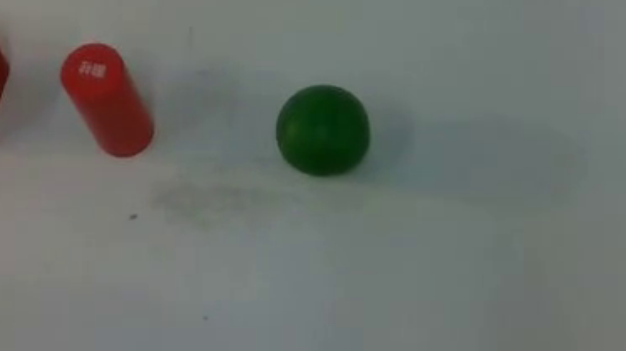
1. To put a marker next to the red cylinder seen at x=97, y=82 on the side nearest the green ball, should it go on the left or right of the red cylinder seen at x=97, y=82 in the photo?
right
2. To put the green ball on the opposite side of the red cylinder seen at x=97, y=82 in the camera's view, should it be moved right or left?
left
